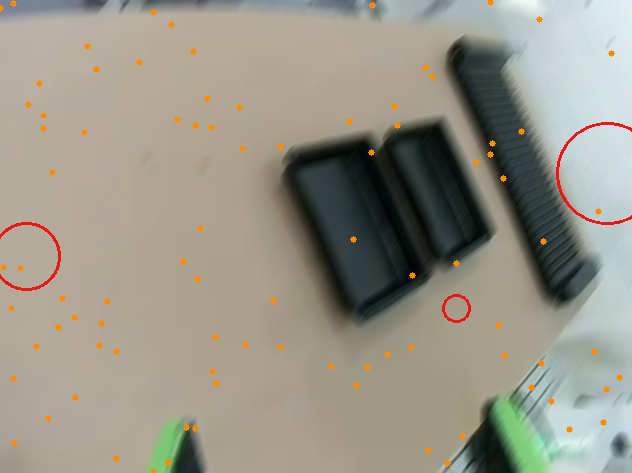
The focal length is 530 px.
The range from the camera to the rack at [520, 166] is 86.4 centimeters.
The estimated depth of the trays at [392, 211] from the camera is 61.5 centimeters.
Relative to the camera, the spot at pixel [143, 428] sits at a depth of 38.4 centimeters.
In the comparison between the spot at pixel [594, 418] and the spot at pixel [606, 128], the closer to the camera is the spot at pixel [594, 418].
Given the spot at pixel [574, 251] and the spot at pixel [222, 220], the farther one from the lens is the spot at pixel [574, 251].
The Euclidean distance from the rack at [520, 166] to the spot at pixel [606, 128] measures 119.8 centimeters.
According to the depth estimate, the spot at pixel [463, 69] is 83.9 centimeters from the camera.
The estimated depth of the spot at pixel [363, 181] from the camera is 62.6 centimeters.
